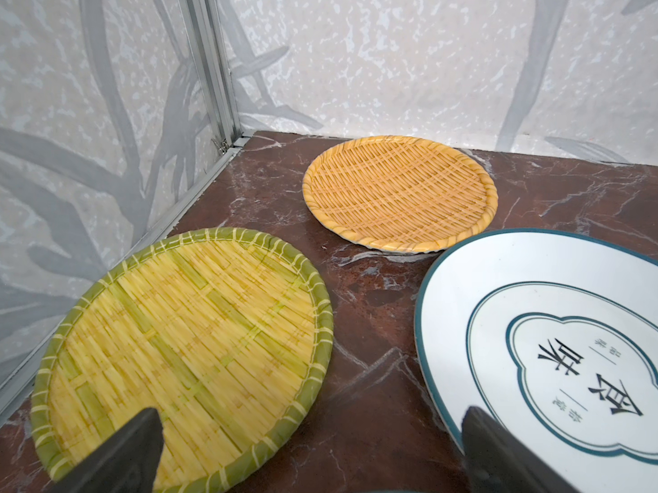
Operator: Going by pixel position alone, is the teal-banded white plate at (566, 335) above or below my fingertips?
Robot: above
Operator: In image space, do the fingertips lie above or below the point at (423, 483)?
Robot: above
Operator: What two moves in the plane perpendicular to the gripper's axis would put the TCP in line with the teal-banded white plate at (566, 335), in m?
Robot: 0.164m right / 0.044m down
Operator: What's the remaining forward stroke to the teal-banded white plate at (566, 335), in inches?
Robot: ~3.5in
